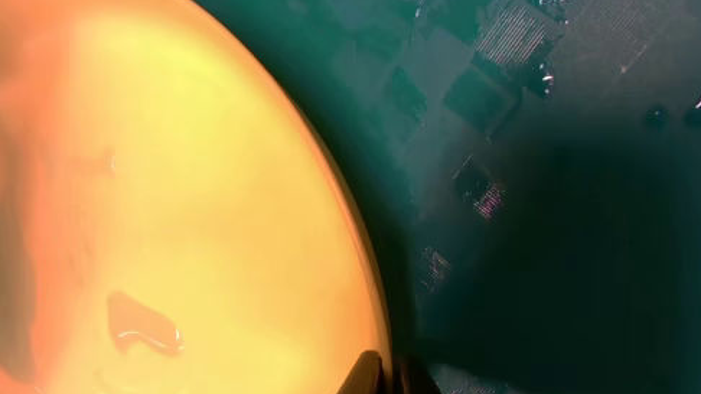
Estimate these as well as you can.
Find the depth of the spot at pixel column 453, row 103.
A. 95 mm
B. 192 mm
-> A.
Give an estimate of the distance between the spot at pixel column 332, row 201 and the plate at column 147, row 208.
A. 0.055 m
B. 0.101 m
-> A.
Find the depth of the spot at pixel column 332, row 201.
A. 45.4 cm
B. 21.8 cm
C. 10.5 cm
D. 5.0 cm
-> C.
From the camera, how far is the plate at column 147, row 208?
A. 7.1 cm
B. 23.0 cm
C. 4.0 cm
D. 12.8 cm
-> D.
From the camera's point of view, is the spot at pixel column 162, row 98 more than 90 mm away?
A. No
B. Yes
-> B.
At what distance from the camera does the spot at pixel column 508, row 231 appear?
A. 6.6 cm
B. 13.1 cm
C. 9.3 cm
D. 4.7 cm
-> C.
